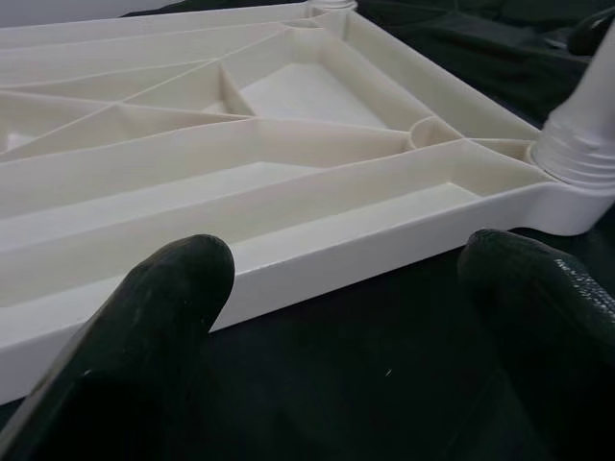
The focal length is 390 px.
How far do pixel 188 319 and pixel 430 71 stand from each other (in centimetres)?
28.8

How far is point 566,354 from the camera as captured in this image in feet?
0.21

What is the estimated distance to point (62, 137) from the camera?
0.709 feet

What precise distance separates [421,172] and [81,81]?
0.749 feet

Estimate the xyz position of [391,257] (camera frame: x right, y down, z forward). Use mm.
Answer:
(39, 15, 190)

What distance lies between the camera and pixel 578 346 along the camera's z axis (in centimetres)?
6.1

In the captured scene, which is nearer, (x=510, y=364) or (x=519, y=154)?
(x=510, y=364)

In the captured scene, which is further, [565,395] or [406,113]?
[406,113]

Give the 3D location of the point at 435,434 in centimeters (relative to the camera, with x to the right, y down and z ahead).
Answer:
(4.9, 8.1, 15.2)

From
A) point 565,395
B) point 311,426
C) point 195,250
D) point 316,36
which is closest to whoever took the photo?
point 565,395

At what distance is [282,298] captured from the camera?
0.580ft

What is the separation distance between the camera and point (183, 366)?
0.222 ft

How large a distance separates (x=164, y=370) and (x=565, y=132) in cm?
22.9

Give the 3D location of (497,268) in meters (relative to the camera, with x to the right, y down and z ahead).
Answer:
(0.039, 0.009, 0.082)

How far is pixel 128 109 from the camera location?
22.9cm

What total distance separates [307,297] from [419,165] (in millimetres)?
96

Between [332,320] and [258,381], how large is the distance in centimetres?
4.4

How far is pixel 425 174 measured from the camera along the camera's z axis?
0.724 feet

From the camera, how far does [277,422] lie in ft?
0.50

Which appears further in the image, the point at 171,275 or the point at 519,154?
the point at 519,154

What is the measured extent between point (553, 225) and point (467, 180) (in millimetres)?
54

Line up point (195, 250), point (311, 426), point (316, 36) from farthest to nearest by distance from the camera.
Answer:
point (316, 36) > point (311, 426) > point (195, 250)

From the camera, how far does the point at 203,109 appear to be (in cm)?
28.2
